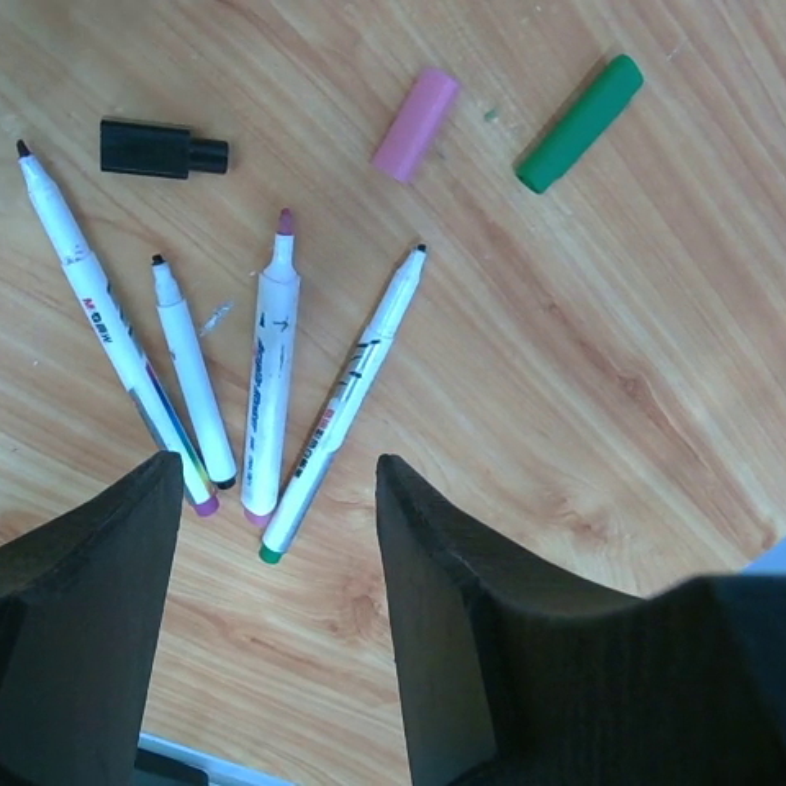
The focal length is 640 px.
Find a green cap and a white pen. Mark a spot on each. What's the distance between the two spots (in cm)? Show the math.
Green cap: at (601, 102), depth ~ 18.4 cm
White pen: at (369, 352), depth ~ 20.9 cm
Difference in the image plane ~ 9.7 cm
Depth difference = 20.9 - 18.4 = 2.5 cm
Total distance = sqrt(difference in the image plane**2 + depth difference**2) = sqrt(9.7**2 + 2.5**2) = 10.0 cm
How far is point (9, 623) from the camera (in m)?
0.06
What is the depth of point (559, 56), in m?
0.18
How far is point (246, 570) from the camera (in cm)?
25.6
